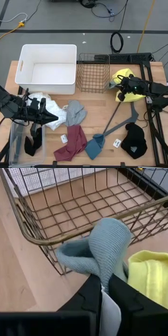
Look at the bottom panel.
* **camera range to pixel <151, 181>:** 13.2 inches
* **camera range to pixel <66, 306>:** 2.4 inches
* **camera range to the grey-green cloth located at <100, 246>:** 4.1 inches
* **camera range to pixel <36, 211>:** 12.5 inches
